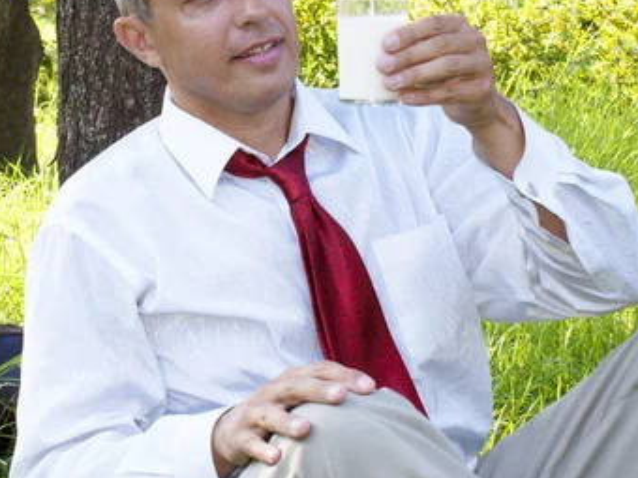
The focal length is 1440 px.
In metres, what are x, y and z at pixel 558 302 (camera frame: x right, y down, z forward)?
(0.45, 0.12, 2.73)

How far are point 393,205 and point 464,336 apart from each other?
0.95 ft

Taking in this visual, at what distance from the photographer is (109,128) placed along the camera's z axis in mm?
4027

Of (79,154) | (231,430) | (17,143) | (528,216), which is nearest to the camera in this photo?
(231,430)

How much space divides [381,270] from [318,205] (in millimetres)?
186

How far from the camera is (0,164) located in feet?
23.1

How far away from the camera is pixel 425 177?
9.41ft

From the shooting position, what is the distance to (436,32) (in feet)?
7.57

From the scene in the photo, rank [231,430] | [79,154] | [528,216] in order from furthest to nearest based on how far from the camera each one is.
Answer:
1. [79,154]
2. [528,216]
3. [231,430]

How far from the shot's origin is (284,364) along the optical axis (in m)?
2.60

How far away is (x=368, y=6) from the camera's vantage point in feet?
7.72

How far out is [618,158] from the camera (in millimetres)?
5963

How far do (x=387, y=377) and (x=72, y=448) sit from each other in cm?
60

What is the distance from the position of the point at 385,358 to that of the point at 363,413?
0.57 meters

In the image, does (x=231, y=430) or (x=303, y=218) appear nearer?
(x=231, y=430)

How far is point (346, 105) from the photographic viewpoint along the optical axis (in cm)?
289

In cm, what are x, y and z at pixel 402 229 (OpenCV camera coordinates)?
(16, -2, 280)

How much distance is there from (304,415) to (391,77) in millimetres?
581

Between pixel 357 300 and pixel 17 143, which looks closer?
pixel 357 300

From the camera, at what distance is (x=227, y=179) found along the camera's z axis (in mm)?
2673

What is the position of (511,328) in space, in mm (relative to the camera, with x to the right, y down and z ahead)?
(554, 259, 4157)

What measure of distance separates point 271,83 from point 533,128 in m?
0.49
